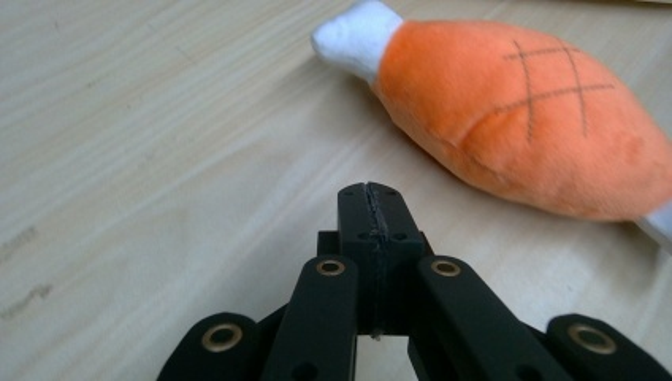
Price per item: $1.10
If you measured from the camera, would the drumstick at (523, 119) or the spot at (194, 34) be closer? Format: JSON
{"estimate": "drumstick at (523, 119)"}
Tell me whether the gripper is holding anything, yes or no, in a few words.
No, it's empty.
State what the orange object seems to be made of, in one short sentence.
It seems to be made of soft plush fabric.
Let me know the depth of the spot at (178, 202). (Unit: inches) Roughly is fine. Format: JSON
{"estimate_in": 6}
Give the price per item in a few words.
$1.10 per item
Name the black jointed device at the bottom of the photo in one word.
Gripper
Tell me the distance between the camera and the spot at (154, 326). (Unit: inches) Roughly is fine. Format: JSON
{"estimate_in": 5}
